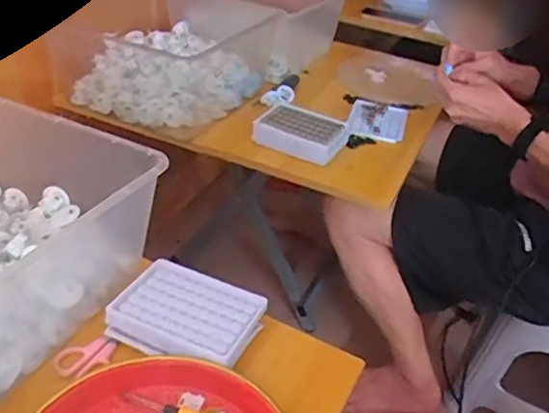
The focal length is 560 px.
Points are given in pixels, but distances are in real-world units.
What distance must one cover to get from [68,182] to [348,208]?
1.489 feet

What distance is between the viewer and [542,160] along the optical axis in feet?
2.596

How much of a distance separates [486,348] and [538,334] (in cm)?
10.4

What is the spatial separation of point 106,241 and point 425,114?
62.1cm

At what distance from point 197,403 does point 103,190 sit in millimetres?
255

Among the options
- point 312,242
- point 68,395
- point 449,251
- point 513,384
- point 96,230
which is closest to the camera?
point 68,395

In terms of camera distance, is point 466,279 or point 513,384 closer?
point 466,279

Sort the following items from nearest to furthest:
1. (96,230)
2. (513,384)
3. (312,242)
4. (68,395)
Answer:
(68,395), (96,230), (513,384), (312,242)

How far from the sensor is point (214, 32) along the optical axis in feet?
3.337

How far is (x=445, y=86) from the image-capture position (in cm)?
85.7

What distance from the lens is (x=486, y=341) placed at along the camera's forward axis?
101.3 centimetres

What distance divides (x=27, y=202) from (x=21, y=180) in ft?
0.087

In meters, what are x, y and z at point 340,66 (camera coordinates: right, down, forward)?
(0.130, -0.276, 1.115)

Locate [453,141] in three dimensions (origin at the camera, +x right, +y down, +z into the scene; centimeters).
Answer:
(32.6, -11.9, 102.7)

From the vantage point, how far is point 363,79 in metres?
1.121

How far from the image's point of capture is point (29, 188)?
0.668 metres

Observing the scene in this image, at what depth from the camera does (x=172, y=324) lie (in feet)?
1.776

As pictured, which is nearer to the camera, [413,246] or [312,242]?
[413,246]

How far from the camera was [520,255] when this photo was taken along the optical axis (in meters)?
0.855

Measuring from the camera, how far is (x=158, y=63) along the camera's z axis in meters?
0.930

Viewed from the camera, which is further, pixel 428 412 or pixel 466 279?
pixel 428 412

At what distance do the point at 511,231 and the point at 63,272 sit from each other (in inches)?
25.73

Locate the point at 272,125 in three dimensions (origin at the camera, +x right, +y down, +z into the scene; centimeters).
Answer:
(-0.3, -12.3, 85.6)
